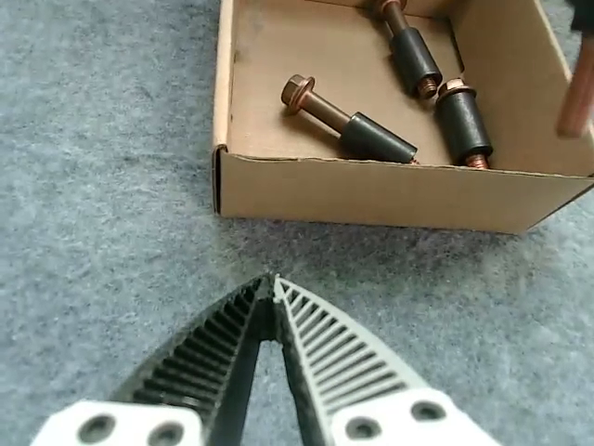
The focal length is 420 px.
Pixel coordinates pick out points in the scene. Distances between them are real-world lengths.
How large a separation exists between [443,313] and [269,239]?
3.20 inches

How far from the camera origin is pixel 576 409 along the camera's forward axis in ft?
0.561

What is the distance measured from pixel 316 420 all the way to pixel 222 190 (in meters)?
0.104

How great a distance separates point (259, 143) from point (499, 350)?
14.1 centimetres

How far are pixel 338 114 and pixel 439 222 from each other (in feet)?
0.226

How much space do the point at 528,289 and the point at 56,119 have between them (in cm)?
23.0

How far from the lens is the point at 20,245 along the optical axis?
0.166m

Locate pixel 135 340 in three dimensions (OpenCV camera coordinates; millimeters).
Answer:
(-60, 44, 158)

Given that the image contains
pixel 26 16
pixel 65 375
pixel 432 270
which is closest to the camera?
pixel 65 375

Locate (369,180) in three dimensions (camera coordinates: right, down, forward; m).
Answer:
(0.027, -0.016, 0.157)

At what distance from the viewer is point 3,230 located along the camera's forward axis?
0.551 feet

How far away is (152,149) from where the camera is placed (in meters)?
0.195

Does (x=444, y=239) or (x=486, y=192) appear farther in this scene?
(x=444, y=239)

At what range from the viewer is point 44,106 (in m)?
0.196

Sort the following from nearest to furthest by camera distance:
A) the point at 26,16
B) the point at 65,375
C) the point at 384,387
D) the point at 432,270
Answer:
the point at 384,387 < the point at 65,375 < the point at 432,270 < the point at 26,16

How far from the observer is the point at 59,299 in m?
0.160

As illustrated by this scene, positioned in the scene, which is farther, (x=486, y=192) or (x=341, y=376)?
(x=486, y=192)

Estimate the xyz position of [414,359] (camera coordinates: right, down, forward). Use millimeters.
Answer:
(48, 55, 170)

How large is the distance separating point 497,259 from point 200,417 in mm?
164

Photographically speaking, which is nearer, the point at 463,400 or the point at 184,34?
the point at 463,400

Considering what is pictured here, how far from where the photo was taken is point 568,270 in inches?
7.84

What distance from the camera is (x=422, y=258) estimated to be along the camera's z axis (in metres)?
0.190

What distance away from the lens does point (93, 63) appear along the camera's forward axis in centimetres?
21.1
